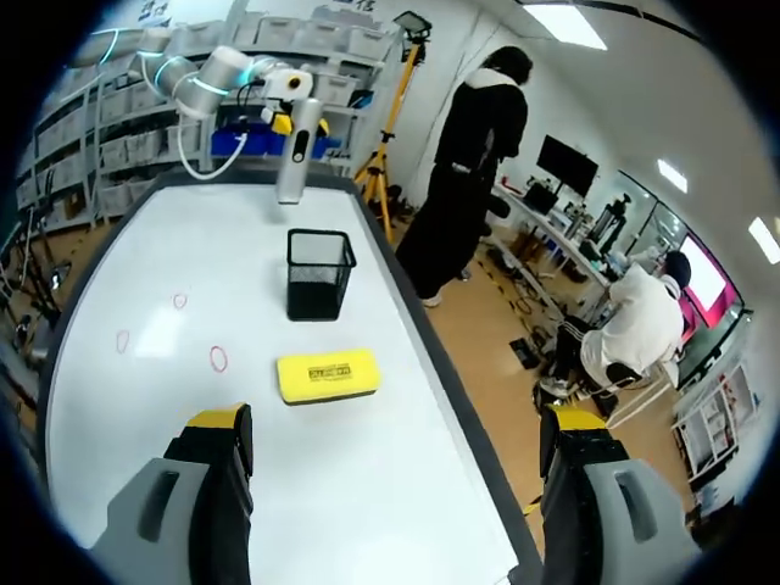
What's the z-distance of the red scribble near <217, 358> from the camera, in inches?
9.5 in
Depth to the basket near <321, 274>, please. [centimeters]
28.0 cm
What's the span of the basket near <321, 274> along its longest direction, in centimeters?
11.8 cm
